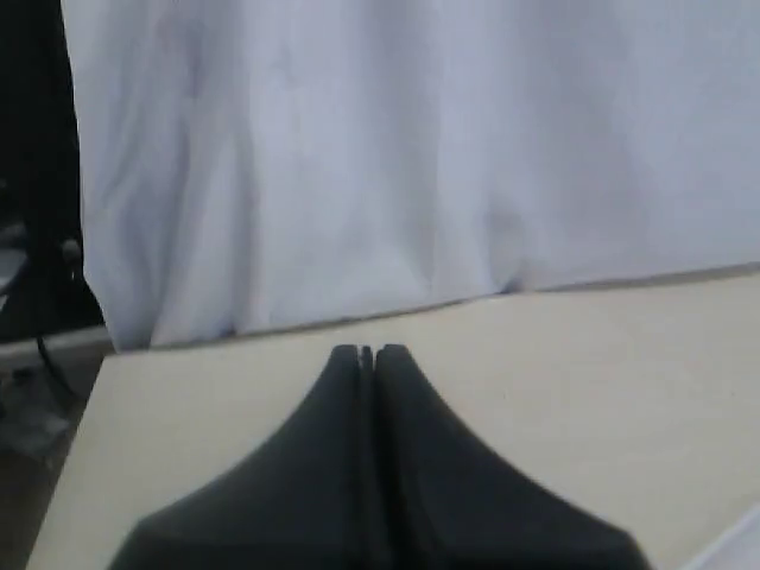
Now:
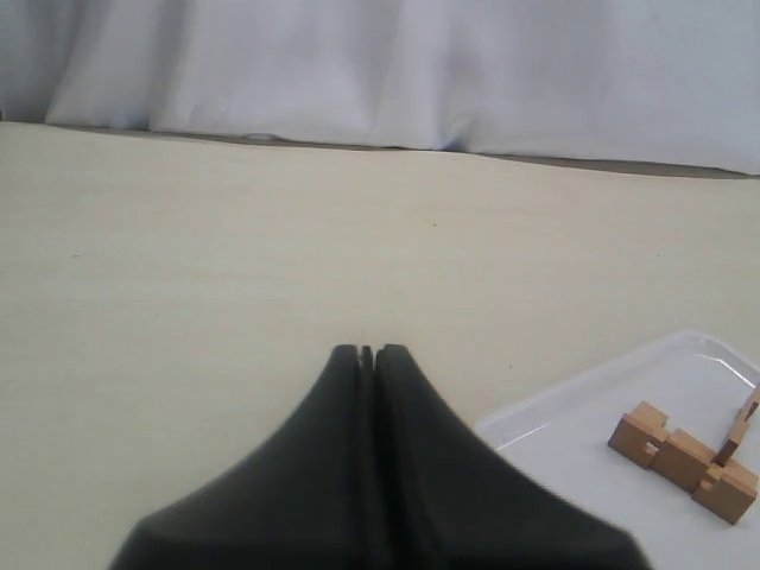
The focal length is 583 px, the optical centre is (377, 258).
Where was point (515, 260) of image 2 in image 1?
[588, 426]
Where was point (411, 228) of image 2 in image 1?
[482, 403]
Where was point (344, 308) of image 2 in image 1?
hidden
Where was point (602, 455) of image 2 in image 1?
out of view
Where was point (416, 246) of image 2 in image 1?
[489, 426]
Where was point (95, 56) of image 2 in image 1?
[185, 289]
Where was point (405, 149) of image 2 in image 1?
[462, 301]
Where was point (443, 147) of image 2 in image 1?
[499, 291]
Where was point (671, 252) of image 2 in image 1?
[745, 383]
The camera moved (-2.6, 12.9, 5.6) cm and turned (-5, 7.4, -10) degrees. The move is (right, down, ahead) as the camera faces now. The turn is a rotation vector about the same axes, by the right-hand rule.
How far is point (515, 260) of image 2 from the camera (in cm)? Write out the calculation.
Match in image 1: (588, 426)
Lens distortion: small
Corrected for the turn = (588, 426) rotated by (5, -7.4, 10) degrees = (477, 393)
Shift in y = 393 − 260 = 133 px
Pixels from centre = 393 − 258 = 135 px
Depth = (focal length × move down − pixels from centre × move ahead) / shift = (583 × 12.9 − 135 × 5.6) / 133 = (7520.7 − 756) / 133 = 6764.7 / 133 = 50.9 cm
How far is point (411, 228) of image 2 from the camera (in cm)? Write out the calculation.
Match in image 1: (482, 403)
Lens distortion: small
Corrected for the turn = (482, 403) rotated by (5, -7.4, 10) degrees = (383, 358)
Shift in y = 358 − 228 = 130 px
Pixels from centre = 358 − 258 = 100 px
Depth = (focal length × move down − pixels from centre × move ahead) / shift = (583 × 12.9 − 100 × 5.6) / 130 = (7520.7 − 560) / 130 = 6960.7 / 130 = 53.5 cm
